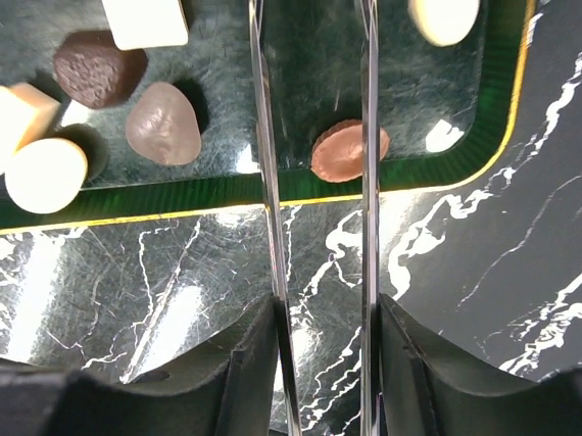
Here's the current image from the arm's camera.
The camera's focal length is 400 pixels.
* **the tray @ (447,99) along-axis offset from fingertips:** 9.7 cm
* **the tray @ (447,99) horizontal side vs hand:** right
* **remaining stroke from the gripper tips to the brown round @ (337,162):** 6.9 cm
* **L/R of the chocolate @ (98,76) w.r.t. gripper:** left
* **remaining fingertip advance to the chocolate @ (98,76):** 7.4 cm
